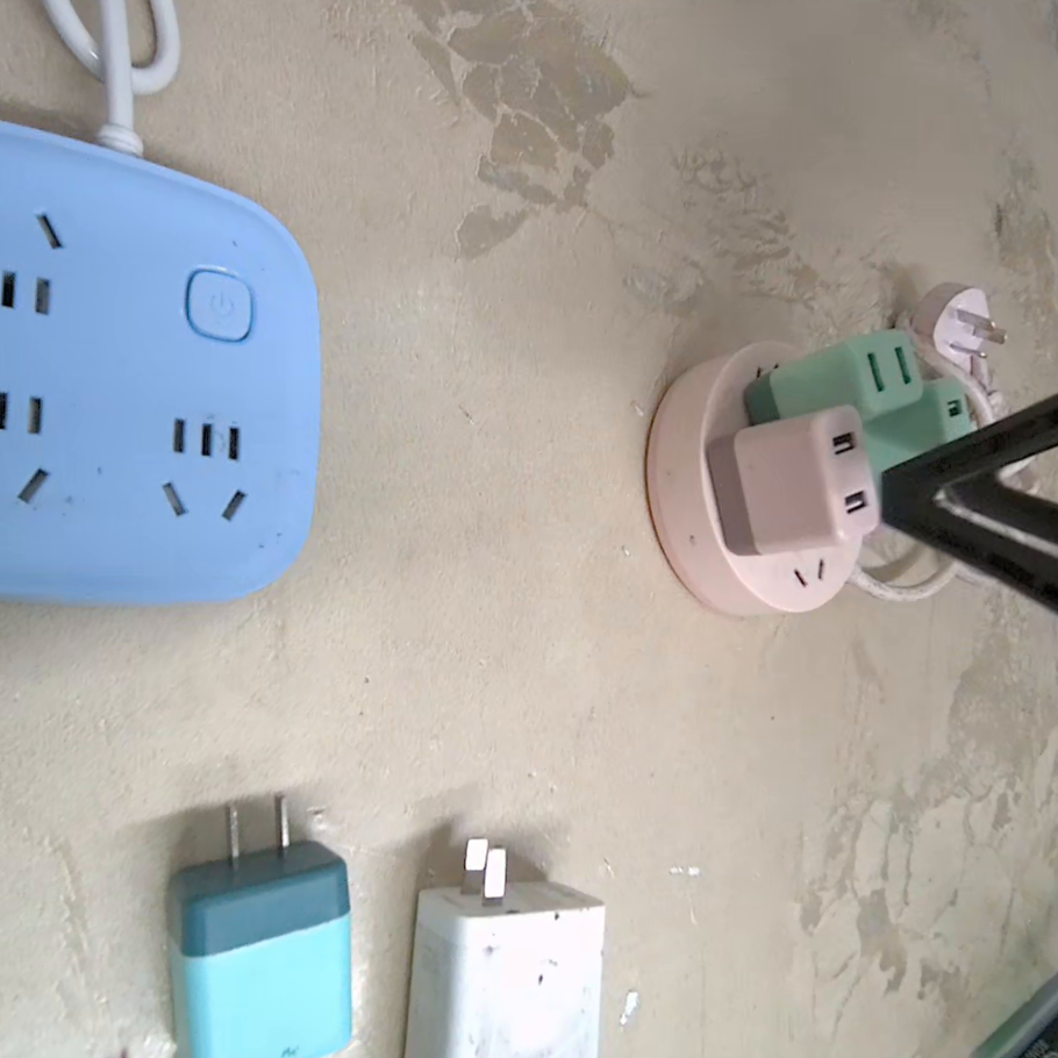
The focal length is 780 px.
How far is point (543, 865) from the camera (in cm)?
26.3
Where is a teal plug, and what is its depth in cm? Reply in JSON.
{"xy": [263, 970], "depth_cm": 18.7}
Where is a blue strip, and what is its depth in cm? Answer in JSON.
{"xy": [72, 362], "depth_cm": 16.2}
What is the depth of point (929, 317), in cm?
39.5
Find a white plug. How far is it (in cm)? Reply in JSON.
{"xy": [502, 1007], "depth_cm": 21.8}
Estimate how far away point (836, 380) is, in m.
0.281
